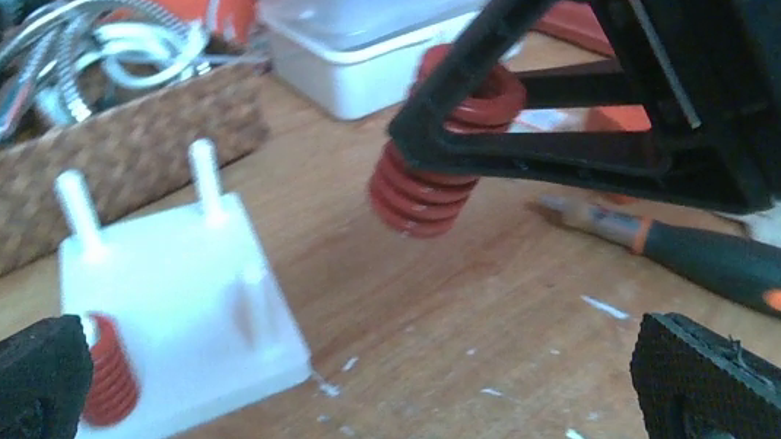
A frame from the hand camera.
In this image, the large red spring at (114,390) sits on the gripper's left.
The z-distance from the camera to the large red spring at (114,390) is 261 mm.
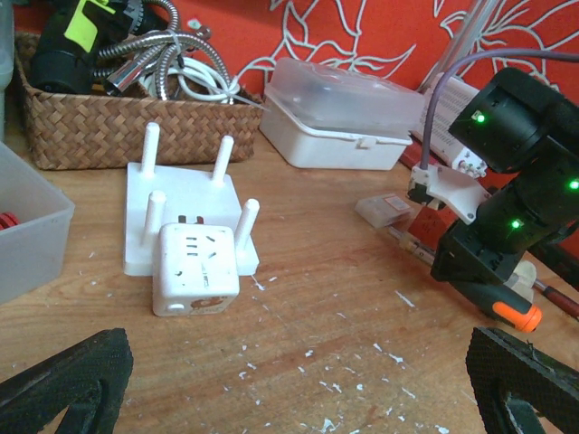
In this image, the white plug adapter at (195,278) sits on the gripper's left.
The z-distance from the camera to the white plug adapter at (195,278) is 249 mm.
